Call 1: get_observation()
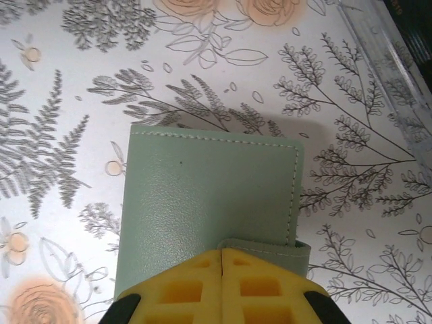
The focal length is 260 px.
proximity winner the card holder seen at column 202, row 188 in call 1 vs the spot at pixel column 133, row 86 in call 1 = the card holder seen at column 202, row 188 in call 1
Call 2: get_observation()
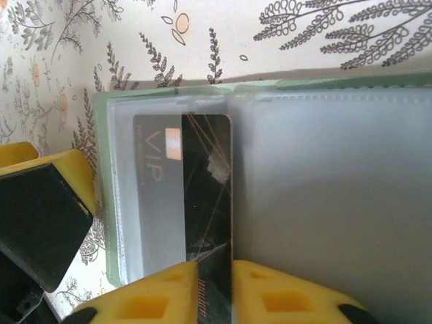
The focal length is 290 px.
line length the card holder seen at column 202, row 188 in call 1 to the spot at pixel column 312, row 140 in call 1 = 61 millimetres
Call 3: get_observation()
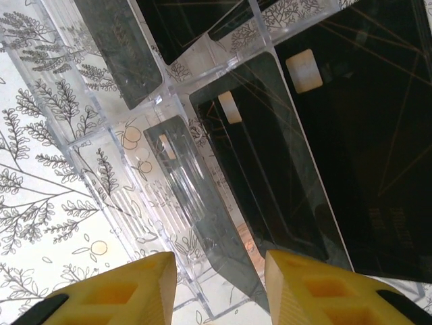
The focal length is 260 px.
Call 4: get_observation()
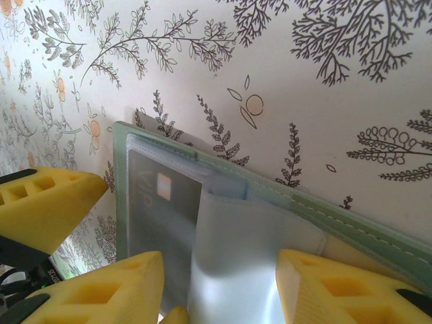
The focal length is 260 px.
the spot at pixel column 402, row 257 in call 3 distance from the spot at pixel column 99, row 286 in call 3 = 95 millimetres
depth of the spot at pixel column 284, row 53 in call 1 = 129 millimetres
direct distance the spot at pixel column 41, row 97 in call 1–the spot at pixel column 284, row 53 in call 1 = 127 millimetres
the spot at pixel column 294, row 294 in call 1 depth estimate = 62 millimetres
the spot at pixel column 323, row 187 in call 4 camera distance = 83 millimetres
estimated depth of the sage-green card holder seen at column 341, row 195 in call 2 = 73 millimetres
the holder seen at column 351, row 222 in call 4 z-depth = 77 millimetres
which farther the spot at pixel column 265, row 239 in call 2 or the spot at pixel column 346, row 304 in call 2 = the spot at pixel column 265, row 239 in call 2
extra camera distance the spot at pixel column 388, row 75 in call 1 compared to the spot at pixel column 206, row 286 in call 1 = 58 millimetres
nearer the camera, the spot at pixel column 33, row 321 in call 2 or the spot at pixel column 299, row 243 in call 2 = the spot at pixel column 299, row 243 in call 2
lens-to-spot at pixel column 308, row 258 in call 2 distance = 82 millimetres
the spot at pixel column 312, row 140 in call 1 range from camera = 129 millimetres
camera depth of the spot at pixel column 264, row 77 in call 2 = 88 millimetres
